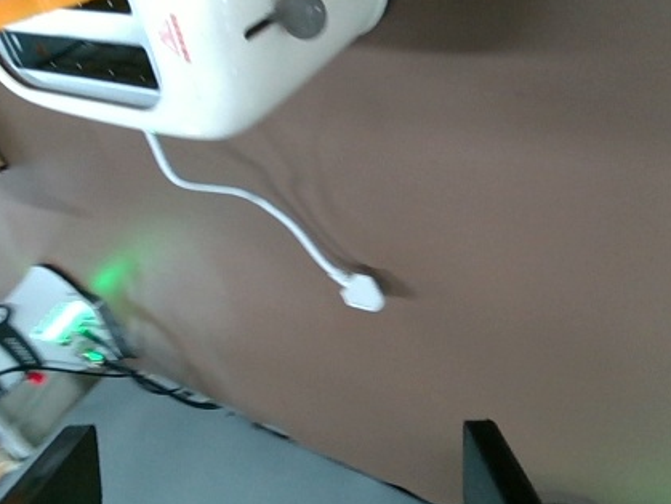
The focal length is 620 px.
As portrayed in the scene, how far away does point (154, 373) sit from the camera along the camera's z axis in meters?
1.13

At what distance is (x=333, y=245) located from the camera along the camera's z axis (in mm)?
596

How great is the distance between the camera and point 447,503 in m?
0.85

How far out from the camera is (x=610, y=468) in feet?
1.98

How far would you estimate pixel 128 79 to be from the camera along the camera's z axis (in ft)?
1.08

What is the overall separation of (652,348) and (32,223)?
2.910ft

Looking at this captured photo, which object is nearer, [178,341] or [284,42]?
[284,42]

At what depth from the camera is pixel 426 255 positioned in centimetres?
53.7

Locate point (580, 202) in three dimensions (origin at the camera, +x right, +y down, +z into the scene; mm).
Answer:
(166, -34, 420)

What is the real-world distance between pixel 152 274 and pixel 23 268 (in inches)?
17.30

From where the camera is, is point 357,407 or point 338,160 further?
point 357,407

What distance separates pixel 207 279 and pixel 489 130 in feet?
1.53

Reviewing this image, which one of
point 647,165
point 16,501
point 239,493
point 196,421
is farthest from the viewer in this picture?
point 196,421

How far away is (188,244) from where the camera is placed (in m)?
0.75

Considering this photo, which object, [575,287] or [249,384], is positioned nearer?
[575,287]

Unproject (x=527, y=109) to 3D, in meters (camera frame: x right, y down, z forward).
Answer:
(0.123, -0.092, 0.392)

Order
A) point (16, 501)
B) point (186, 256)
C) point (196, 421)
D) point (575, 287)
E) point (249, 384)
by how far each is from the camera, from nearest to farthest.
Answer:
point (16, 501) < point (575, 287) < point (186, 256) < point (249, 384) < point (196, 421)

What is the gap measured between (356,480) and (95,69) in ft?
2.83

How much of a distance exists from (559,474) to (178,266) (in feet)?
1.65

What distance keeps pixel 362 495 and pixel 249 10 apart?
2.980 feet

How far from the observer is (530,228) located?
17.97 inches

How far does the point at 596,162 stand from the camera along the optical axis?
15.45 inches

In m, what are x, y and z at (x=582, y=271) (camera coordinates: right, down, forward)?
(0.181, 0.014, 0.458)
